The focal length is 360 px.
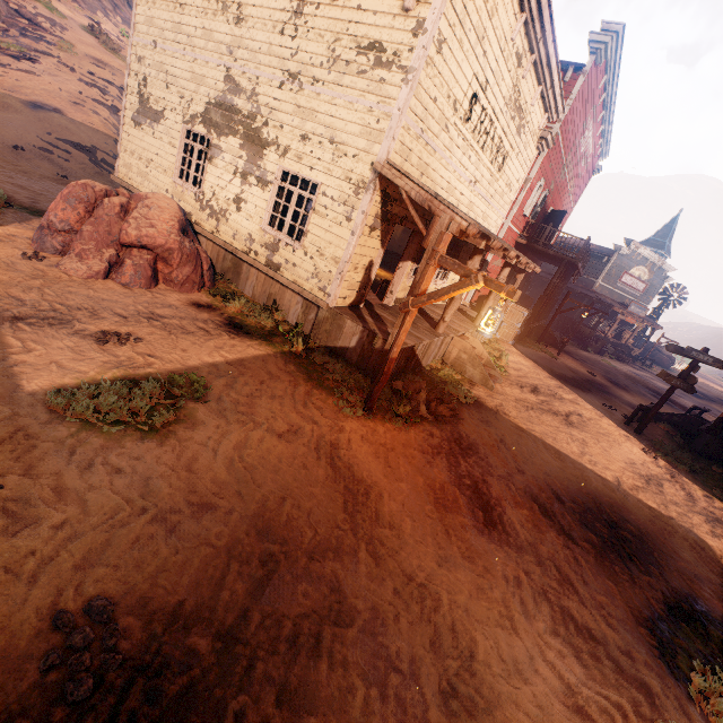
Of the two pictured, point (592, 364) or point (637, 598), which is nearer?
point (637, 598)

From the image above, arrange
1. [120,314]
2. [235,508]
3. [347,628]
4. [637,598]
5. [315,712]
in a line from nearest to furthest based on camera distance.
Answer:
[315,712], [347,628], [235,508], [637,598], [120,314]

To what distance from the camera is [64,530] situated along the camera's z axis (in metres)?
3.07

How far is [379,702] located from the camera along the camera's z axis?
2.83m

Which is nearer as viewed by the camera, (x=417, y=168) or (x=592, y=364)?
(x=417, y=168)

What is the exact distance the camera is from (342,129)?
24.8 ft

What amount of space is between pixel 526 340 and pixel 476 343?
10682mm

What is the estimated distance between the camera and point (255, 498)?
4078mm

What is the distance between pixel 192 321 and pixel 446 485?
576 cm

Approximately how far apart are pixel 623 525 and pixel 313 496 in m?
5.99

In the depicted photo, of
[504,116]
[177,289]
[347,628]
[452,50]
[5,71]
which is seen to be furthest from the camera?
[5,71]

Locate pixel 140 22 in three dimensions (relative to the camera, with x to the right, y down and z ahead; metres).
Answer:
(-6.45, -9.91, 10.55)

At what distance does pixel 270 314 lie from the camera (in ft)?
29.5

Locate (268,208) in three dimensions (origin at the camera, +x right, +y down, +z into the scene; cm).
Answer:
(-230, -378, 893)

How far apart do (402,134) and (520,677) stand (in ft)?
27.9

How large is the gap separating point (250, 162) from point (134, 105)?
5675 mm

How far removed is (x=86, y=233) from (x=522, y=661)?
10.00 meters

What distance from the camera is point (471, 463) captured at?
6.57m

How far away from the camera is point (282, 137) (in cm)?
841

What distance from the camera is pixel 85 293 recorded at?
6695 millimetres

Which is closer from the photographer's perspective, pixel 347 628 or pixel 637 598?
pixel 347 628

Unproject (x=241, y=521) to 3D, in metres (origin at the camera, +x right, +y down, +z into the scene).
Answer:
(-1.26, 1.67, 3.78)

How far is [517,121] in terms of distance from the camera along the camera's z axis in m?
11.4
